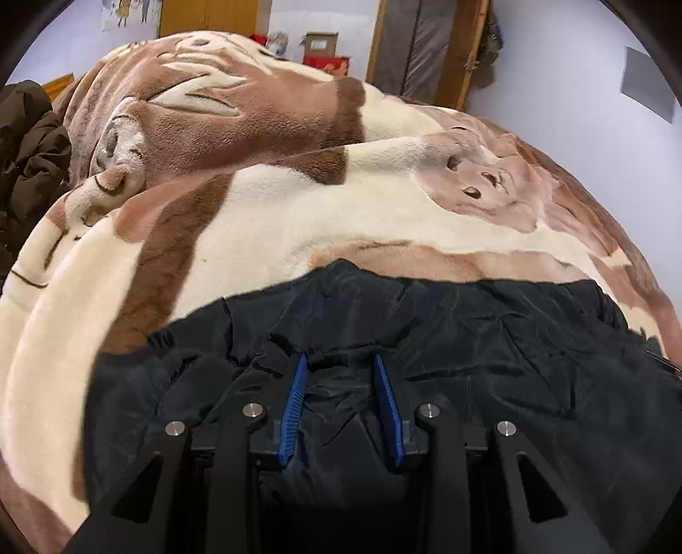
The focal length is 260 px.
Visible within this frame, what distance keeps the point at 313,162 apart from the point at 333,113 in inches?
4.64

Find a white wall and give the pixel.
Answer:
[597, 85]

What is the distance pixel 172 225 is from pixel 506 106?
7.569ft

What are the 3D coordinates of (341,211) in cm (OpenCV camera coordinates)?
(0.4, -7.8, 24.6)

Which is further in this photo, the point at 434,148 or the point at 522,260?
the point at 434,148

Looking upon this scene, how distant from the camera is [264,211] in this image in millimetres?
228

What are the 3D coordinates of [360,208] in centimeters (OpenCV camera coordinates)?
(2.4, -8.5, 25.6)

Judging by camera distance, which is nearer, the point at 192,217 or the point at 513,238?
the point at 192,217

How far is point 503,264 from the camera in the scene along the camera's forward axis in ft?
0.750

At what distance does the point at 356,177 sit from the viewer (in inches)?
11.34

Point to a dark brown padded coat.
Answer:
[30,149]

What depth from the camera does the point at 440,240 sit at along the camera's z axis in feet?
0.806

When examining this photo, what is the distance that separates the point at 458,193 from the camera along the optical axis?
324mm

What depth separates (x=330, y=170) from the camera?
0.274 meters

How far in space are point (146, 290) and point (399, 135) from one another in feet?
1.239

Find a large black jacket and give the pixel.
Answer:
(489,341)

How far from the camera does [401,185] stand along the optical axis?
0.310 metres

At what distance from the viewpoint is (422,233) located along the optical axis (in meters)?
0.250

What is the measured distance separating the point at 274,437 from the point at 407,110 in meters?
0.510
